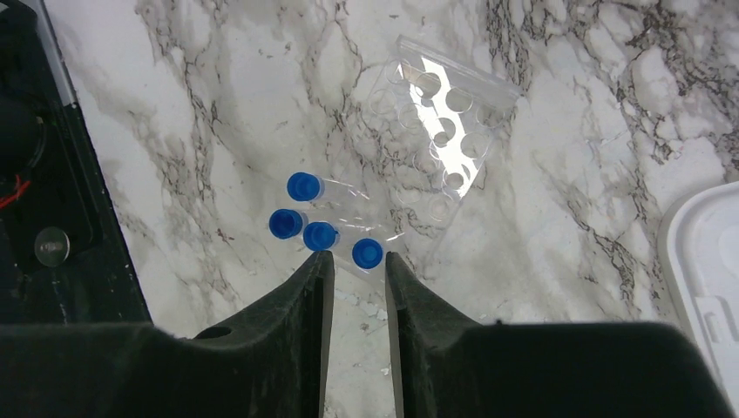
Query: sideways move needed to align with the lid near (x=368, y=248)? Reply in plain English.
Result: About 0.4 cm to the right.
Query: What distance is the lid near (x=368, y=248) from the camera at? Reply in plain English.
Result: Around 15.9 cm.
